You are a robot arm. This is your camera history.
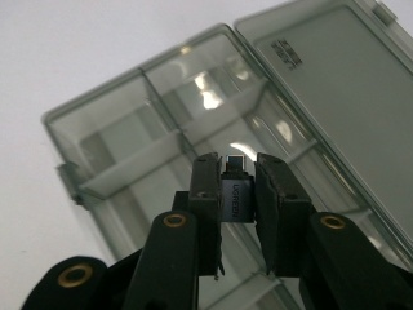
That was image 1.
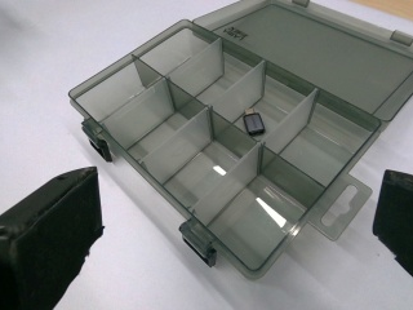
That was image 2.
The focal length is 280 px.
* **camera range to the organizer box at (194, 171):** 0.220 m.
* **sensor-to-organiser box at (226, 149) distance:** 0.227 m.
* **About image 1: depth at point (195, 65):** 0.222 m.
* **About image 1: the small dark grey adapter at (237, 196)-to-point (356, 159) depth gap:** 0.119 m.
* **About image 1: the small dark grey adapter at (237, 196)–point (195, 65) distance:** 0.166 m.
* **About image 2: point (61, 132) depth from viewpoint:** 0.260 m.
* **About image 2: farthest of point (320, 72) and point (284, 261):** Point (320, 72).
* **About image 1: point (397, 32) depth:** 0.229 m.
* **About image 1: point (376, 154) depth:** 0.201 m.
